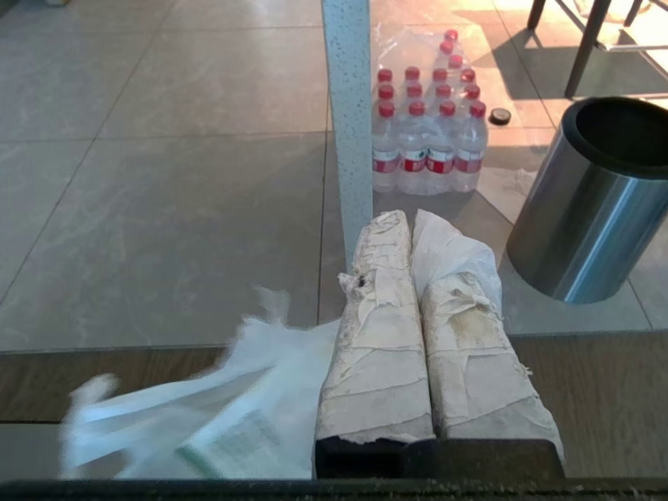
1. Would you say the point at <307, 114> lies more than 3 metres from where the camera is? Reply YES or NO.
NO
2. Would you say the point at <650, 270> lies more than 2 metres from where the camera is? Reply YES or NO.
NO
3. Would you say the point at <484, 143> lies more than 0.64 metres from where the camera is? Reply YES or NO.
YES
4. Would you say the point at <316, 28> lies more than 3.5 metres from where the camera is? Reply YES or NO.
NO
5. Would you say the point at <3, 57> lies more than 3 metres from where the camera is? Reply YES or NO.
NO
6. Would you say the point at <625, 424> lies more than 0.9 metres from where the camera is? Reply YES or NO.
NO
